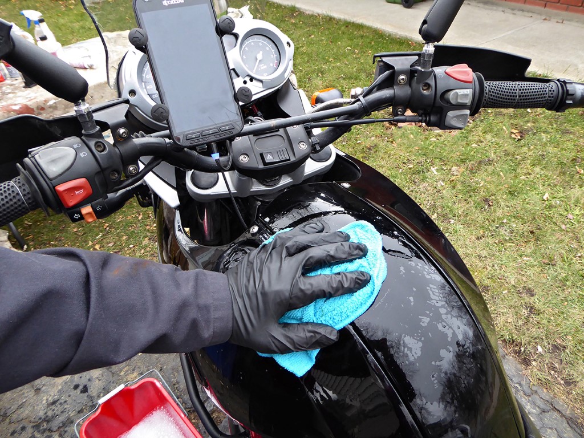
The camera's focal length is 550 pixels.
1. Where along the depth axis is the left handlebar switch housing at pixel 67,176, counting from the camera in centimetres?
54.1 centimeters
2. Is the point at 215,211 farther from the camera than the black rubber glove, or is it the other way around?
The point at 215,211
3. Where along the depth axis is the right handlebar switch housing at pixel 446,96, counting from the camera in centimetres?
67.1 centimeters
